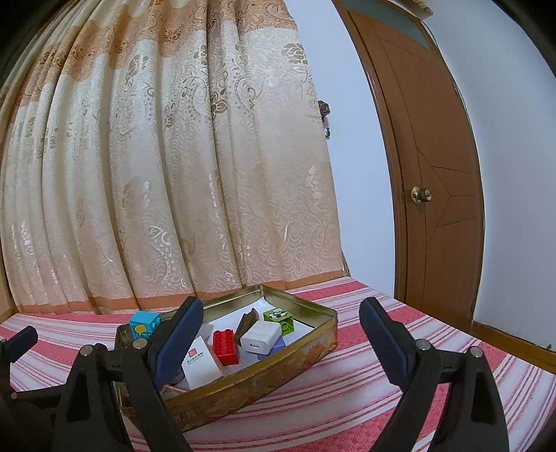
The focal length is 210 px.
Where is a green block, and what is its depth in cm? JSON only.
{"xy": [279, 318], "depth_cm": 30.1}
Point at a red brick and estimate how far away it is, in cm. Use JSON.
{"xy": [225, 347], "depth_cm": 25.2}
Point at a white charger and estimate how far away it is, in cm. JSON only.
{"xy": [261, 337], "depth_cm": 24.1}
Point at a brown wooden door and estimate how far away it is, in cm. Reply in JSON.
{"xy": [434, 173], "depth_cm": 66.9}
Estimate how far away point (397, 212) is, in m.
0.634
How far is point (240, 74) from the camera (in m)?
0.361
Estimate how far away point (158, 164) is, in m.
0.377
